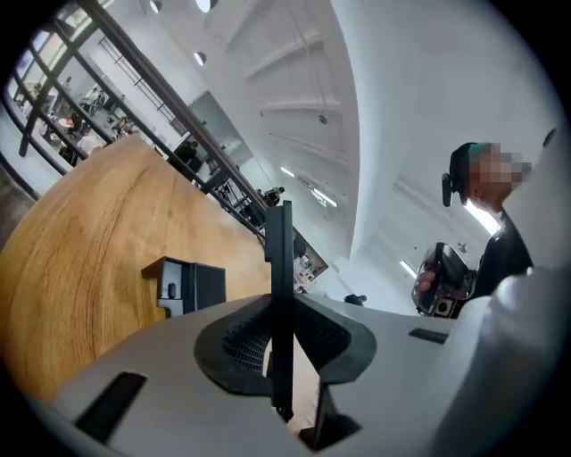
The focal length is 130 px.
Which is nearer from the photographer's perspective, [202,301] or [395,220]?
[202,301]

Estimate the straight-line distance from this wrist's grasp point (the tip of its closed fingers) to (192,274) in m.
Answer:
0.148

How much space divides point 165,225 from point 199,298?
0.250 m

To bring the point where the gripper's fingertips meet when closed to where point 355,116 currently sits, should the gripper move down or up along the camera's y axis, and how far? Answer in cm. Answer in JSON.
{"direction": "up", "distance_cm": 108.5}

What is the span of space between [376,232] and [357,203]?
2884 millimetres

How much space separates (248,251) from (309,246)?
4865mm

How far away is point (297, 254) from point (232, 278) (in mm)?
1314

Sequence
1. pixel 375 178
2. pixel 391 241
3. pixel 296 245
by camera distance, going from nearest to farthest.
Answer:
pixel 296 245 < pixel 375 178 < pixel 391 241

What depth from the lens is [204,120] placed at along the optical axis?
421.5 cm

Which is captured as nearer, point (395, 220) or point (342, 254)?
point (395, 220)

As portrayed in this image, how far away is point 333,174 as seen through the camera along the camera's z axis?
4014 mm

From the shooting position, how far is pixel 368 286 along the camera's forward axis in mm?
3920

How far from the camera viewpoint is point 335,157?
343.0 cm

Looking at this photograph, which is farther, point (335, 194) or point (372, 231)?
point (335, 194)

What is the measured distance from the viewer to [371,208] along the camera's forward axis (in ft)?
8.322

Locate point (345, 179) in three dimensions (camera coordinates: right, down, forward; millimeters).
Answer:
(1858, -1450, 3662)

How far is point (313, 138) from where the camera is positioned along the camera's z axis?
11.775 ft

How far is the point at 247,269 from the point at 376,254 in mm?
5176

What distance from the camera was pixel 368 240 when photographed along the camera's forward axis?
4.543 m

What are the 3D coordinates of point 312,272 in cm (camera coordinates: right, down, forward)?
(111.3, 167.2, 487.6)

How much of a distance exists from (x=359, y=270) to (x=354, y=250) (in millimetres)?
955

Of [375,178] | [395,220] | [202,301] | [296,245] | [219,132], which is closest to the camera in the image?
[202,301]

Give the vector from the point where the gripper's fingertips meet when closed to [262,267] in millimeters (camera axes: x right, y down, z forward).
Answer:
(-128, 176, 659)

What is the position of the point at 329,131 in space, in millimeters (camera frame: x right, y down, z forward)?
(1176, -2459, 2879)

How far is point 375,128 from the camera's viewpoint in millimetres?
1133

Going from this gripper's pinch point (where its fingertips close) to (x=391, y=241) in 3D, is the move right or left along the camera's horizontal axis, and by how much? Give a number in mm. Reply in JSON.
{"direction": "right", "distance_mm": 3395}

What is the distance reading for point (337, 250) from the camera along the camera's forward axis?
4.873 meters
